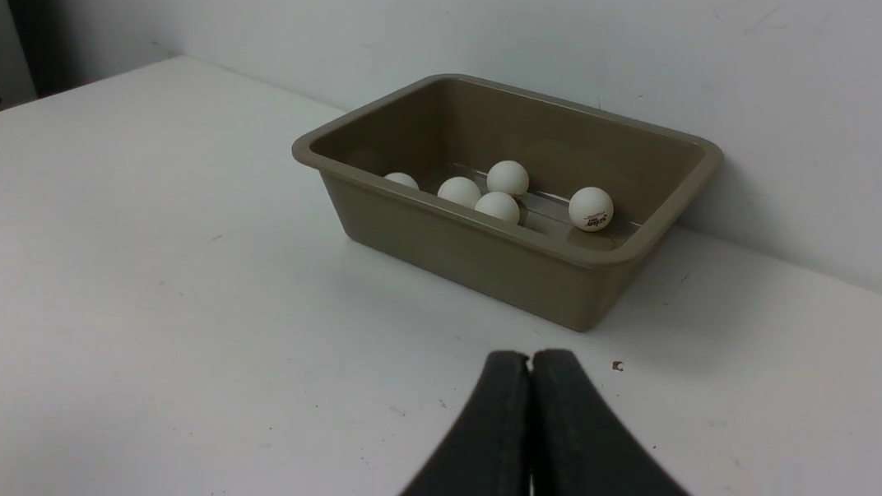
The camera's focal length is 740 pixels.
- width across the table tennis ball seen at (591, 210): 0.040 m
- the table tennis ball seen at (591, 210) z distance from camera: 0.661 m
